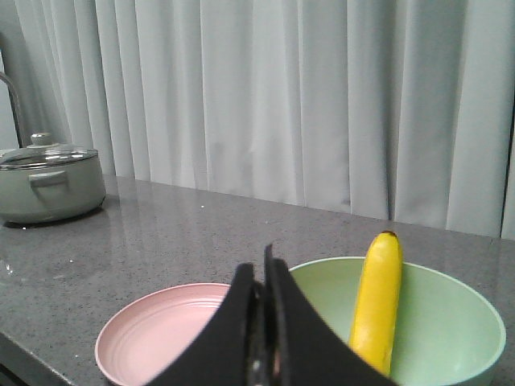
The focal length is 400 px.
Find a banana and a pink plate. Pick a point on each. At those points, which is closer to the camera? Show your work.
Banana: pixel (372, 329), depth ≈ 37.0 cm
Pink plate: pixel (143, 338), depth ≈ 46.9 cm
Depths: 37.0 < 46.9
Answer: banana
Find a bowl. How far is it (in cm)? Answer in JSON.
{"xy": [449, 342], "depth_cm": 37.3}
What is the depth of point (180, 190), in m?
1.16
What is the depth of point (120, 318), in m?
0.48
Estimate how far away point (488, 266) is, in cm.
61.5
